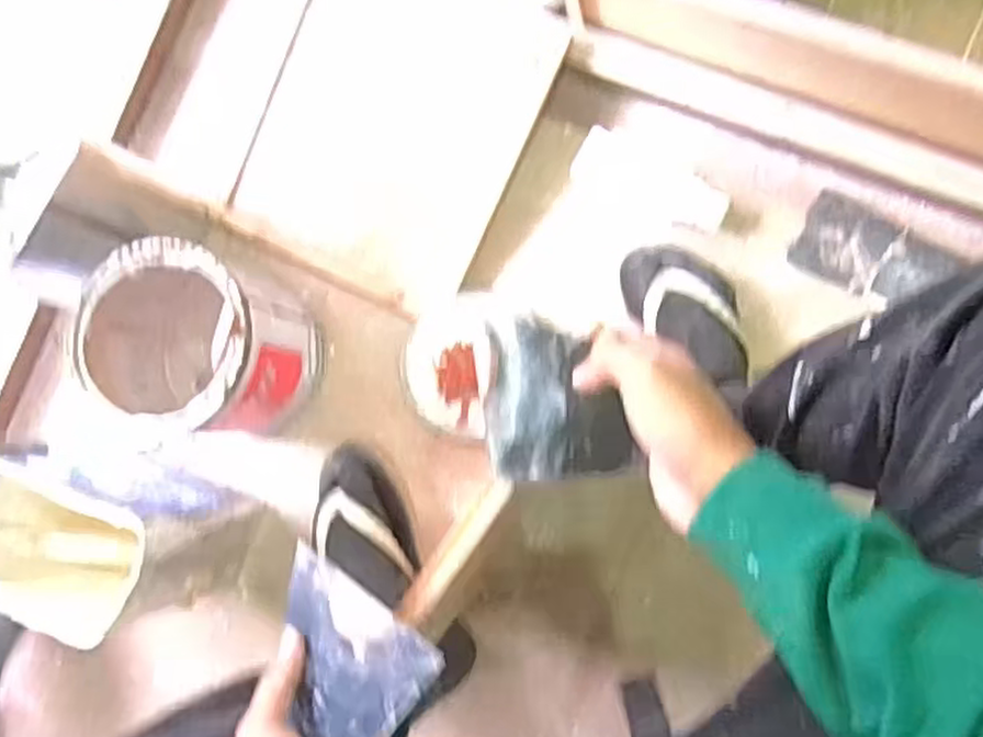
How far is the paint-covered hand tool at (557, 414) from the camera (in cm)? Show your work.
Edges: (531, 313), (531, 482)
Real span parallel to the image plane ≈ 10.0 cm
Apparent span = 482 − 313 = 169 px
Focal length ≈ 800 px
Distance = focal length × real span ÷ apparent span = 800 × 10.0 ÷ 169 = 47.3 cm
